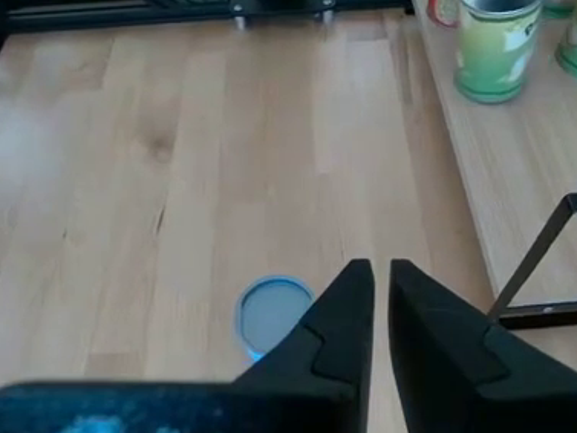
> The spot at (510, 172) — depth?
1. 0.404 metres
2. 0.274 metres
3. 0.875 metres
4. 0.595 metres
1. 0.404 metres
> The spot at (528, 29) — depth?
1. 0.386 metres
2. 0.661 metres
1. 0.386 metres
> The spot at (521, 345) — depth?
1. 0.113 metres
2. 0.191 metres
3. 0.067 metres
3. 0.067 metres
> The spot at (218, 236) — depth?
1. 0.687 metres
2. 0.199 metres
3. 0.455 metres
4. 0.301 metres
3. 0.455 metres
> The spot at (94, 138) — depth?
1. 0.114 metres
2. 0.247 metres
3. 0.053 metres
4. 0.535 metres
4. 0.535 metres
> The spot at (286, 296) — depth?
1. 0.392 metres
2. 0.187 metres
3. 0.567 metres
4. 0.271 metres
1. 0.392 metres
